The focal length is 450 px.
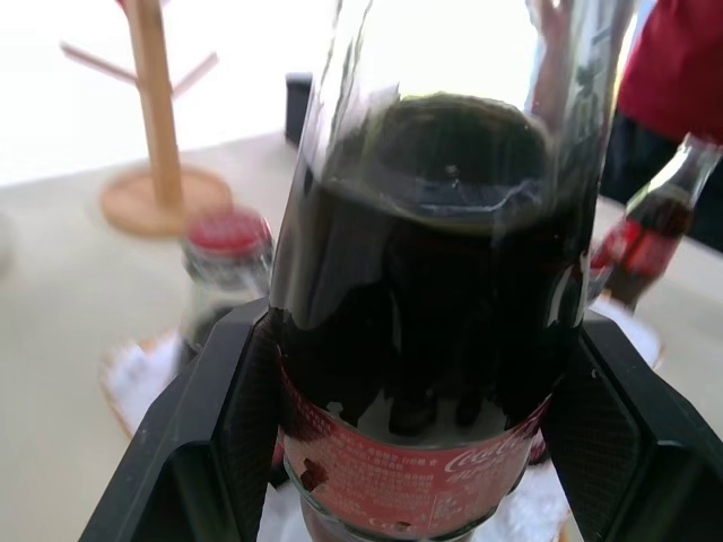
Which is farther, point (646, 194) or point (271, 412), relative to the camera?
point (646, 194)

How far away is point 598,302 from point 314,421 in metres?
0.27

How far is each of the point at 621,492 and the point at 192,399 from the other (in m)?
0.06

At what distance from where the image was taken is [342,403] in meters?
0.07

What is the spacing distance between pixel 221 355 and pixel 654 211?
0.39 m

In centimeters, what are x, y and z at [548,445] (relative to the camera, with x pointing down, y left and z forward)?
(3.2, -3.4, 8.0)

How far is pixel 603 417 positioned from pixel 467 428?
2.1cm

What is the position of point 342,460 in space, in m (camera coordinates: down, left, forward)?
(0.029, 0.003, 0.069)

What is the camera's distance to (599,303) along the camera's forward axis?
0.29 metres

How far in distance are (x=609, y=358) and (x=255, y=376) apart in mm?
55

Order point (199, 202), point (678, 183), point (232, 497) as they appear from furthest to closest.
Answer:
point (199, 202), point (678, 183), point (232, 497)

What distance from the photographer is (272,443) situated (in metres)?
0.08

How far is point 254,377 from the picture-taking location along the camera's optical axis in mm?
70

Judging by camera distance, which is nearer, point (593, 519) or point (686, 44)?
point (593, 519)

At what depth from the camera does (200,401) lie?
0.203 feet

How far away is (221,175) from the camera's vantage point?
0.54 m

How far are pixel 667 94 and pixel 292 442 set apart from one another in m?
1.05

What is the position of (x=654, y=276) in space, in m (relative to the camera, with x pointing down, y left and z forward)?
(0.003, -0.250, 0.376)

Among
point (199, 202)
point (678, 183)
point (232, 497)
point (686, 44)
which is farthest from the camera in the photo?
point (686, 44)

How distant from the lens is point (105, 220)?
0.44 meters

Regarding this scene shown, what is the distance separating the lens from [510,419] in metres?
0.07

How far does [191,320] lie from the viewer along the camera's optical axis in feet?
0.55

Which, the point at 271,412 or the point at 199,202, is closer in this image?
the point at 271,412
